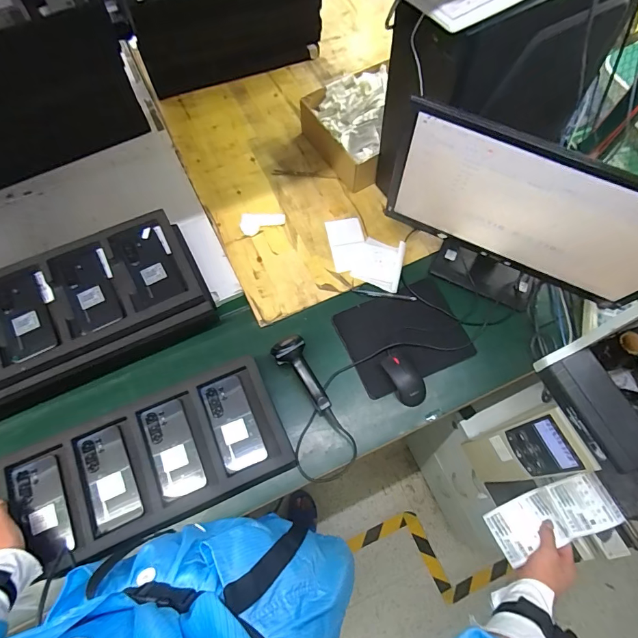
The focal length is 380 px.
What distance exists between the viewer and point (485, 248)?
0.81 m

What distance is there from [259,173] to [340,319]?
0.45 metres

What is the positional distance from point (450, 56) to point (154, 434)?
0.79 meters

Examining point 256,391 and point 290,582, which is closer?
point 290,582

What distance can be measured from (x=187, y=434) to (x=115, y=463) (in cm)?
13.4

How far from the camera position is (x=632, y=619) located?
1.23m

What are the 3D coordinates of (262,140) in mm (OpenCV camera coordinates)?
(-151, -471, 1062)

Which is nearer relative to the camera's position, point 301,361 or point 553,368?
point 553,368

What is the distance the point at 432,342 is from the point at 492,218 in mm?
264

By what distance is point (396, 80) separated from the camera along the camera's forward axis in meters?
0.72

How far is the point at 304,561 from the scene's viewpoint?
526mm

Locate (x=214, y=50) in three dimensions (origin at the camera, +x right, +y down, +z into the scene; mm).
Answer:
(-280, -711, 1083)

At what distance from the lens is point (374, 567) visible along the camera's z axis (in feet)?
4.16

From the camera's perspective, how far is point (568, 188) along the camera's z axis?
579mm

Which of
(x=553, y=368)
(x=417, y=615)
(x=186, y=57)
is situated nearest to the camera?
(x=553, y=368)

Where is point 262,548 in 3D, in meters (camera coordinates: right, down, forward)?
(-0.073, 0.301, 0.479)

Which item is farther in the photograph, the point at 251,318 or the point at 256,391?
the point at 251,318

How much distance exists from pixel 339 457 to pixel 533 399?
1.680 ft

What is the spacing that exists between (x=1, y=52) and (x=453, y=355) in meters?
1.11

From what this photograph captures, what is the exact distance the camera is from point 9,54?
0.82m

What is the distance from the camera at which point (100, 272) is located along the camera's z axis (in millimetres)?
755

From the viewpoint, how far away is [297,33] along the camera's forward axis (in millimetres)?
1103

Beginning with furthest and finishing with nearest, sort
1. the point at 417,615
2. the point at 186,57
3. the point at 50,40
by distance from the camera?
1. the point at 417,615
2. the point at 186,57
3. the point at 50,40
